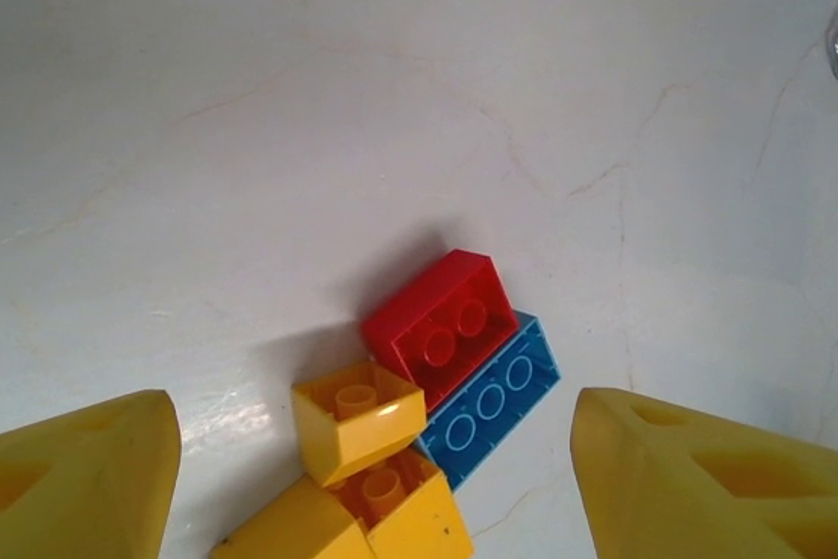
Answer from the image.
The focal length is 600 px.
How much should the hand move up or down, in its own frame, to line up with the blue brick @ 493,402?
down: 8.9cm
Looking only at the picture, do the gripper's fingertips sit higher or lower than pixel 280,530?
higher
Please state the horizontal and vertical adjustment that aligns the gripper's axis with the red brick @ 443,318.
right: 2.4cm, down: 5.3cm
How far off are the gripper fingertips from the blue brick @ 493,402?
approximately 13.7cm
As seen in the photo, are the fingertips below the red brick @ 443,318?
yes
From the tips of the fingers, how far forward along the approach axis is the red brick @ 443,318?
approximately 9.6cm
